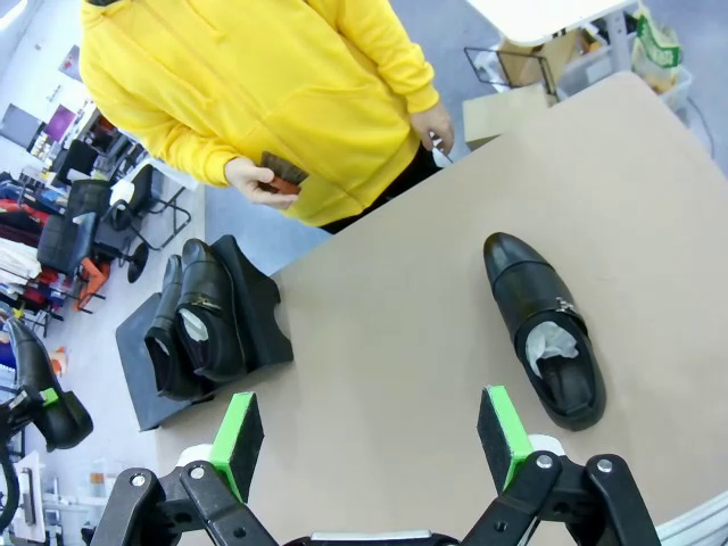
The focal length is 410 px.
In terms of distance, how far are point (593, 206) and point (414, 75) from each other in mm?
386

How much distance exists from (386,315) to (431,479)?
0.25m

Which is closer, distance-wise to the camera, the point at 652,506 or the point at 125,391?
the point at 652,506

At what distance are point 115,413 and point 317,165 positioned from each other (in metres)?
2.92

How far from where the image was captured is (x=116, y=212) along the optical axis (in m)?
2.63

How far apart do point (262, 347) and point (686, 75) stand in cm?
171.4

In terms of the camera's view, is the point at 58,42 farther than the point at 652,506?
Yes

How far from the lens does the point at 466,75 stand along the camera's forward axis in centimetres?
186.7

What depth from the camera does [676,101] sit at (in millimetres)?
1180

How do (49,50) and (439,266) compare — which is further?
(49,50)

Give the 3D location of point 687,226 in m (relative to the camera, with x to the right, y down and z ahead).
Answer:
(0.413, -0.070, 0.411)

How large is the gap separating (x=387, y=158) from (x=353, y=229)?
220 mm

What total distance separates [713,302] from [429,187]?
0.46 meters

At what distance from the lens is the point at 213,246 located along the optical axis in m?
0.71

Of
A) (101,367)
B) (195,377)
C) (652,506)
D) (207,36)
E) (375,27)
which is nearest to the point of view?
(652,506)

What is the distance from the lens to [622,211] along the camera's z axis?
18.42 inches

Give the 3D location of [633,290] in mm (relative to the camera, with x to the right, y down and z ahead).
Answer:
(330, 11, 435)

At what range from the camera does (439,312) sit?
0.57 m

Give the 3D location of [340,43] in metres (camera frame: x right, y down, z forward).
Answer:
(-0.038, -0.386, 0.595)

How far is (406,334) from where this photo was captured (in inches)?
23.22

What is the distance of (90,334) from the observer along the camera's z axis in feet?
10.98

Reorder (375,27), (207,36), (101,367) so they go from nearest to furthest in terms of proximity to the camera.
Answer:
1. (207,36)
2. (375,27)
3. (101,367)

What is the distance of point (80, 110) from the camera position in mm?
3332
